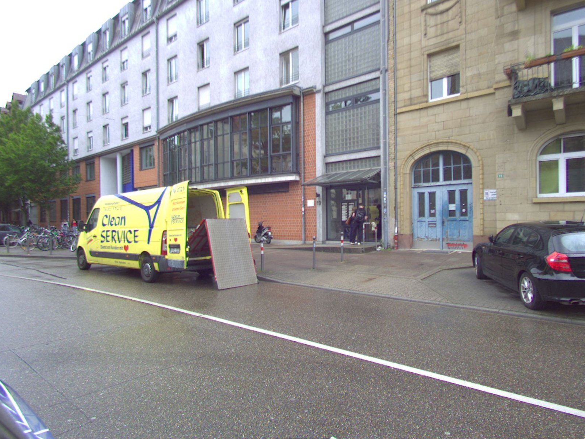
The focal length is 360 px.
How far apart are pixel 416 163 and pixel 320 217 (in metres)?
5.00

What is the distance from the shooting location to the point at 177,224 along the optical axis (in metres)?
8.62

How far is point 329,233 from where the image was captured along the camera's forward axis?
17455 mm

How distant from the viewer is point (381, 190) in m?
17.4

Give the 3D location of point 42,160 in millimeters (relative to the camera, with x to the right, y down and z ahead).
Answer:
(-20785, -4818, 30861)

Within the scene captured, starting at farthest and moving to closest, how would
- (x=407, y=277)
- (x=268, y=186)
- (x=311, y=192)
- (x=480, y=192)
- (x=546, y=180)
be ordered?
(x=268, y=186)
(x=311, y=192)
(x=480, y=192)
(x=546, y=180)
(x=407, y=277)

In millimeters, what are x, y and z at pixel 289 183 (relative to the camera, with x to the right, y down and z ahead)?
(-129, -1771, 18279)

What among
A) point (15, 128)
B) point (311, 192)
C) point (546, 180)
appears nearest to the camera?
point (546, 180)

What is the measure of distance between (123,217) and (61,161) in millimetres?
26002

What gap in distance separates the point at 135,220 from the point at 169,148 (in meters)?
15.6

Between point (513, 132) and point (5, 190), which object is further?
point (5, 190)

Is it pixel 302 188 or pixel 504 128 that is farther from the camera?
pixel 302 188

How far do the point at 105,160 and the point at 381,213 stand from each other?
91.1 feet

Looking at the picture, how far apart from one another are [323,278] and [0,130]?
38851mm

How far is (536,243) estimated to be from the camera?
6798 millimetres

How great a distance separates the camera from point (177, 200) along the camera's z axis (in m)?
8.72

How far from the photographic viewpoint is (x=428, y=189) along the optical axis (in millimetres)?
13921

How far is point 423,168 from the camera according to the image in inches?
634

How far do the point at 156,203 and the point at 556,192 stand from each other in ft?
38.5

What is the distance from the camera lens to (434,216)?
45.3 feet

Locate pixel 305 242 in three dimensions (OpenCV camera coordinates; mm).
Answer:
(615, 1070, 17593)

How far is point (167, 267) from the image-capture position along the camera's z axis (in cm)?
896

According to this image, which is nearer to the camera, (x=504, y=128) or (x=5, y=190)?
(x=504, y=128)
